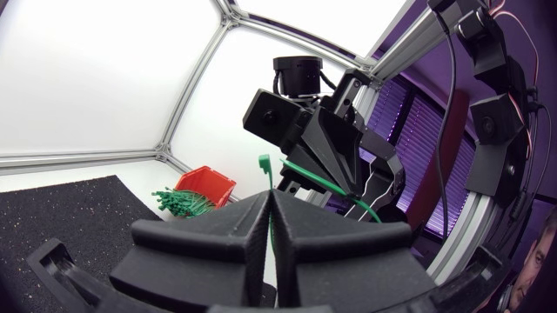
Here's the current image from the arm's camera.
Question: Now find how far point column 418, row 163 is from point column 224, row 42. I need it in cm.
Answer: Point column 418, row 163 lies at a distance from point column 224, row 42 of about 282.7 cm.

Question: Could you work out the distance between point column 405, row 38 and point column 279, row 33 in cm?
Answer: distance from point column 405, row 38 to point column 279, row 33 is roughly 55.0 cm

Question: Q: distance between point column 409, row 156 and point column 431, row 196 in cm?
Answer: The Euclidean distance from point column 409, row 156 to point column 431, row 196 measures 83.2 cm.

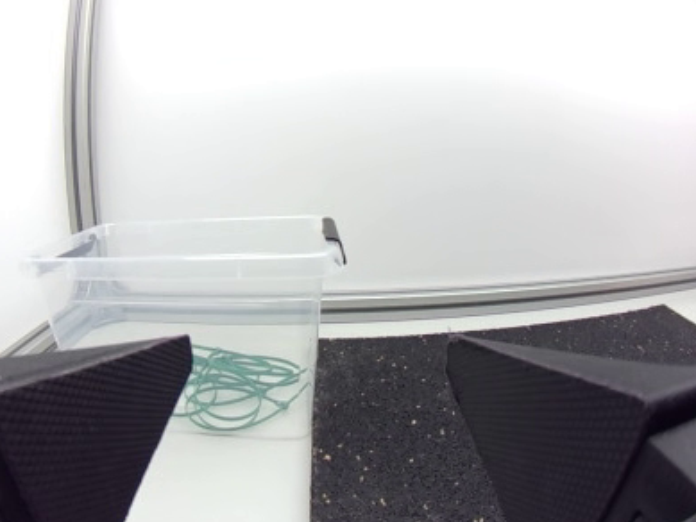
Question: Now find how far point column 269, row 72 is from point column 412, row 68. I need it in cm.
Answer: Point column 269, row 72 lies at a distance from point column 412, row 68 of about 21.7 cm.

Question: Could you work out the distance between point column 471, row 70 and point column 462, row 170 in cm?
Answer: distance from point column 471, row 70 to point column 462, row 170 is roughly 16.2 cm

Question: Q: distance between point column 582, row 201 and point column 530, row 176 in cm?
Answer: The Euclidean distance from point column 582, row 201 to point column 530, row 176 measures 12.2 cm.

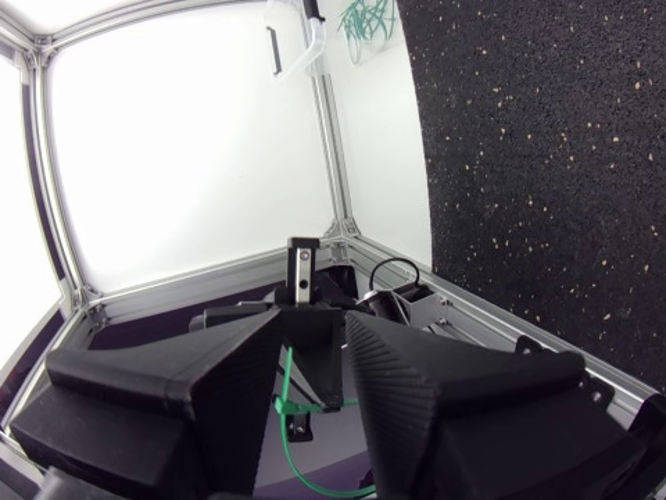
Question: Now find how far point column 63, row 218 is from point column 522, row 209. I need it in cm.
Answer: Point column 63, row 218 lies at a distance from point column 522, row 209 of about 93.6 cm.

Question: Could you work out the distance between point column 210, row 224 and point column 564, row 110 in cm?
Answer: distance from point column 210, row 224 to point column 564, row 110 is roughly 75.6 cm

Question: Q: distance between point column 397, row 160 and point column 354, row 57 in cm?
Answer: The Euclidean distance from point column 397, row 160 to point column 354, row 57 measures 24.7 cm.

